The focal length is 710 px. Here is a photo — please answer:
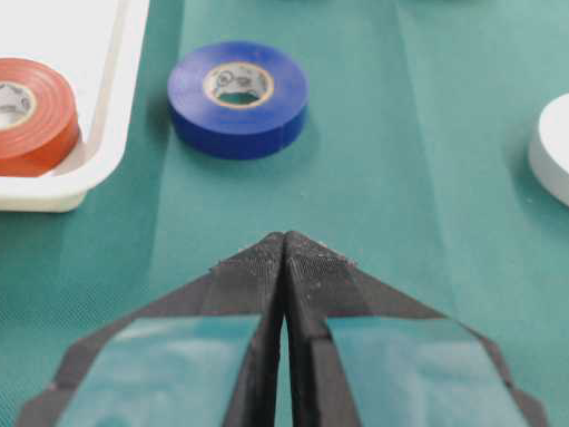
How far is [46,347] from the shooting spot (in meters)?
0.284

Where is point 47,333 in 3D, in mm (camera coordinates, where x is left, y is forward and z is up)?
(98, 288, -50)

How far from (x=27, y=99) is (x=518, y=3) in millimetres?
325

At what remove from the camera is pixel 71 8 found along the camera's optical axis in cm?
43.4

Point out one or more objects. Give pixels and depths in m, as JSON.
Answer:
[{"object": "blue tape", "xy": [237, 97], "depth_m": 0.395}]

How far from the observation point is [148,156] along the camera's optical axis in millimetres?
359

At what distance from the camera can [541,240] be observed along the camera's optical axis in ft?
1.133

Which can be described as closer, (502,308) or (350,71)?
(502,308)

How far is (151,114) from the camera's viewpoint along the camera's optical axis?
380 millimetres

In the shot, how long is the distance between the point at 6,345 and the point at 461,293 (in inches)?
7.74

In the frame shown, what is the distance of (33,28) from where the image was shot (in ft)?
1.374

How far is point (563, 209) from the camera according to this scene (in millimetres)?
361

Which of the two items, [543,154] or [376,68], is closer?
[543,154]

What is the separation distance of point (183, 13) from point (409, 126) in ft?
0.528

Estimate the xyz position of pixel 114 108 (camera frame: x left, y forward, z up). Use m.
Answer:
(0.078, 0.321, 0.048)

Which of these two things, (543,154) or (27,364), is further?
(543,154)

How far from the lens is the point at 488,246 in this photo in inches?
13.37

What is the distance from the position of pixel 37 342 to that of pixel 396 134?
0.700 feet
